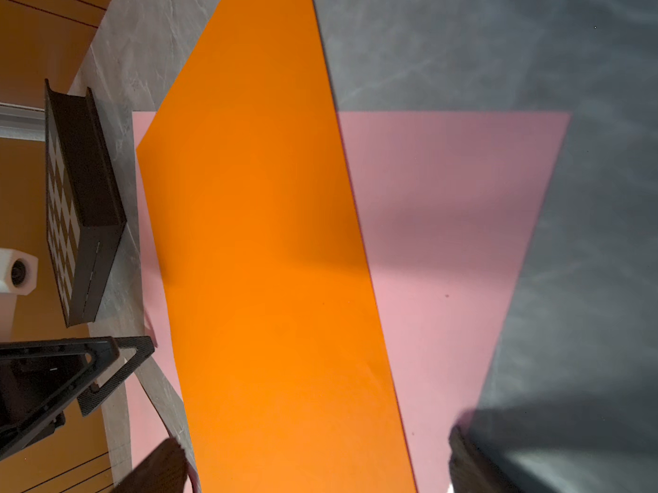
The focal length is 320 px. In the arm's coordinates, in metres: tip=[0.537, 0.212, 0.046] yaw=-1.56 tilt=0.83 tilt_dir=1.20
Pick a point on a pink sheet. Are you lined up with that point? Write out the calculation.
Pink sheet: pixel (449, 174)
Where the gripper would land, going straight down: (381, 408)
Offset right in the picture ≈ 0.019 m
Offset up in the picture ≈ 0.078 m
Picture right, in the arm's axes = (cos(yaw), sin(yaw)) = (cos(-1.56), sin(-1.56)) = (0.011, -1.000)
Picture up, in the arm's axes = (-sin(yaw), cos(yaw)) = (1.000, 0.011)
Move = offset right × picture right + offset up × picture up = 0.019 × (0.011, -1.000) + 0.078 × (1.000, 0.011) = (0.078, -0.018) m
Target = tip + move = (0.537, 0.212) + (0.078, -0.018) = (0.615, 0.194) m
Length of the move = √(0.078² + (-0.018)²) = 0.080 m
Lined up (within 0.02 m)? 0.080 ≥ 0.02, so no
